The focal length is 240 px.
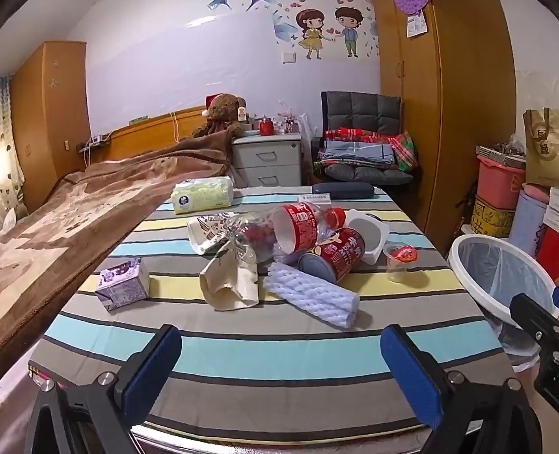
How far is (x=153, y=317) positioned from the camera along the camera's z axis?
23.9 cm

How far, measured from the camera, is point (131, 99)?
1517mm

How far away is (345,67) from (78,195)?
80.10 inches

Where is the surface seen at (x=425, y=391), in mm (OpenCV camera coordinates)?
(50, 54, 56)

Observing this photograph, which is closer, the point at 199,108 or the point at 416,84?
the point at 416,84

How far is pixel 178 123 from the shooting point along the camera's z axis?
1.502 m

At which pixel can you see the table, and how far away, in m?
(285, 359), 0.189 m

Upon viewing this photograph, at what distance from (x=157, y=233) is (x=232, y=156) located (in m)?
0.889

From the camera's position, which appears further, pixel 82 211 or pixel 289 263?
pixel 82 211

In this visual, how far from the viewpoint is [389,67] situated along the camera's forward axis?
3.861ft

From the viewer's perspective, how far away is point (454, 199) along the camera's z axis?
0.948m

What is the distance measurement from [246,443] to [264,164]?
49.81 inches

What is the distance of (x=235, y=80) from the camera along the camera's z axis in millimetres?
1480

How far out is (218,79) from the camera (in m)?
1.475

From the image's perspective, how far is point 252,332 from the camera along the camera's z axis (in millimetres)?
220

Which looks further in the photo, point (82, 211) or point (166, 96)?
point (166, 96)

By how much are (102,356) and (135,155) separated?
1.843 m

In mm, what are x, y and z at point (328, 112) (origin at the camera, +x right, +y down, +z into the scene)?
(262, -640, 1212)
